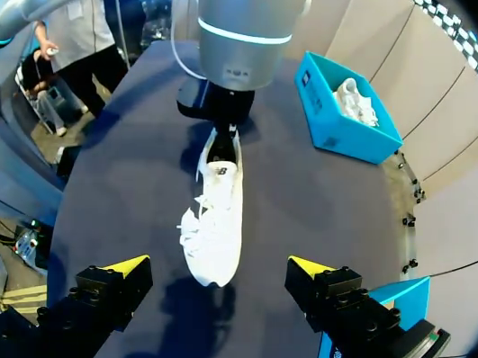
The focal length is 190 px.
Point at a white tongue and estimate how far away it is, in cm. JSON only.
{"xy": [221, 167], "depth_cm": 30.6}
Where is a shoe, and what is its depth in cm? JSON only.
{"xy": [210, 241], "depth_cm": 28.2}
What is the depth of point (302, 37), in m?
1.181
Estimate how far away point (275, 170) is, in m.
0.436
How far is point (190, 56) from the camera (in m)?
0.623
